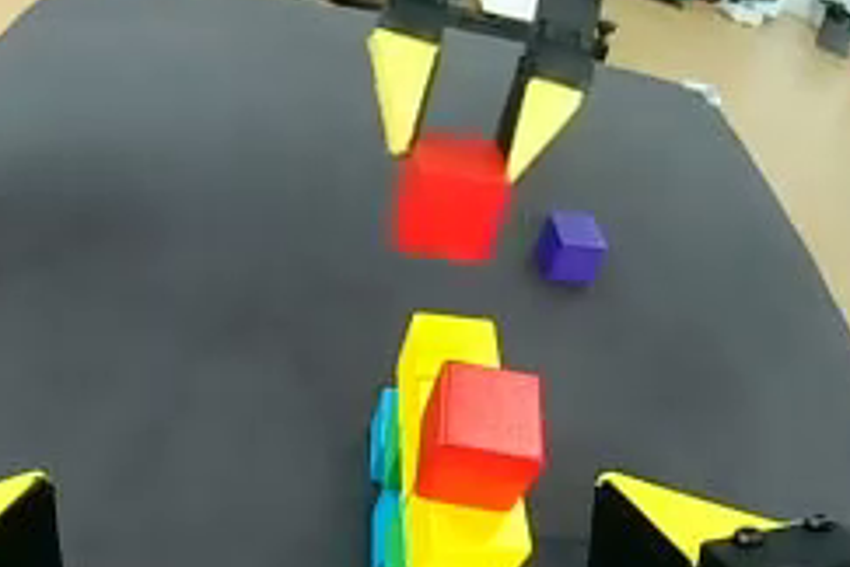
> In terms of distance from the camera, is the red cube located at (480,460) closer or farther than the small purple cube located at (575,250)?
Closer
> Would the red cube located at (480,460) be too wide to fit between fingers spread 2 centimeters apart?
Yes
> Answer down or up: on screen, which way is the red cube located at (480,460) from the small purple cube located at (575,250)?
Down
